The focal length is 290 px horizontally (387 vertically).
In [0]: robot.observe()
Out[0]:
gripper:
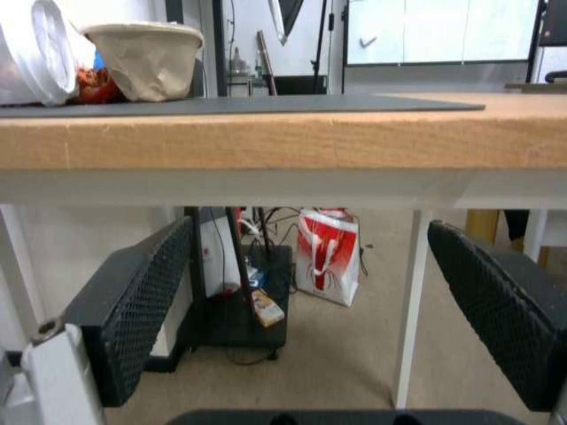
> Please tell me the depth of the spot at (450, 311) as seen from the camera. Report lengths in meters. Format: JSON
{"result_m": 1.32}
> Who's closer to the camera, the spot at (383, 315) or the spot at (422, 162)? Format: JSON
{"result": "spot at (422, 162)"}
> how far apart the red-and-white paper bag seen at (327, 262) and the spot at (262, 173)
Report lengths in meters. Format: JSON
{"result_m": 1.20}
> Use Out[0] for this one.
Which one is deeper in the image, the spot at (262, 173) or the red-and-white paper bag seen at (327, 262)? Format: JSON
{"result": "red-and-white paper bag seen at (327, 262)"}
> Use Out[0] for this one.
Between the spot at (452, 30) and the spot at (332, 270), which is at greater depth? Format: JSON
{"result": "spot at (452, 30)"}
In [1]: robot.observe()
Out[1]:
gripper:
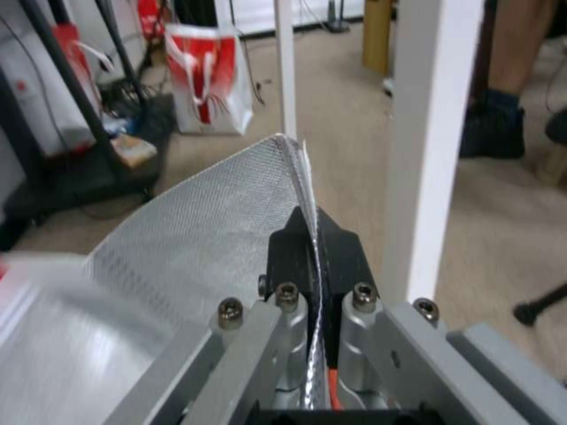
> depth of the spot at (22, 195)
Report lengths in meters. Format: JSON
{"result_m": 0.84}
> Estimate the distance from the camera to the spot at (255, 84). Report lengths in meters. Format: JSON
{"result_m": 1.66}
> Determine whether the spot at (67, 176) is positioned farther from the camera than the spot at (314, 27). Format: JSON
{"result": false}
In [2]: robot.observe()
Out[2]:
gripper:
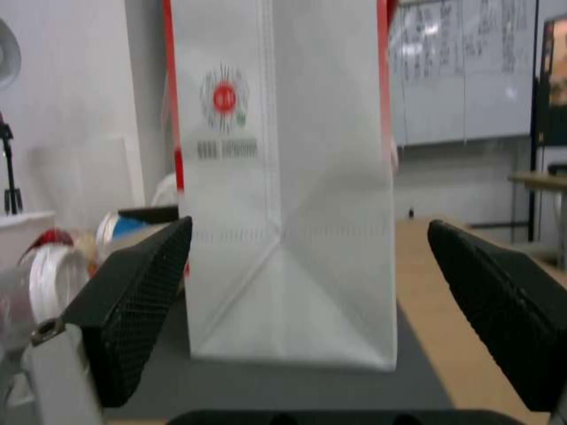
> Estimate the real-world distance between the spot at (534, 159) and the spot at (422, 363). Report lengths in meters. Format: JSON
{"result_m": 2.93}
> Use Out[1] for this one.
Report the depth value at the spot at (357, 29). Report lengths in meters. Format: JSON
{"result_m": 2.61}
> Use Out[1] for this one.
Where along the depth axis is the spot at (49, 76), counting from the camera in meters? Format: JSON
{"result_m": 0.84}
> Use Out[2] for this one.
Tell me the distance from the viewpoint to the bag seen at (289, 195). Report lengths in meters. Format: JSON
{"result_m": 0.24}
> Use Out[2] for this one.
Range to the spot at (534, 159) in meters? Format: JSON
{"result_m": 2.39}
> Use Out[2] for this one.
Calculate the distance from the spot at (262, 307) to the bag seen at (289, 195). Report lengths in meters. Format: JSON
{"result_m": 0.08}
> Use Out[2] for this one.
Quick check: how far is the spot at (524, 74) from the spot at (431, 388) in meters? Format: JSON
{"result_m": 2.90}
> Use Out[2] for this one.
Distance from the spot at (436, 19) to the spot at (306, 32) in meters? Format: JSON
{"result_m": 2.66}
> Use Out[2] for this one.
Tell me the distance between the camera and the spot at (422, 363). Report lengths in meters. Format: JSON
{"result_m": 0.27}
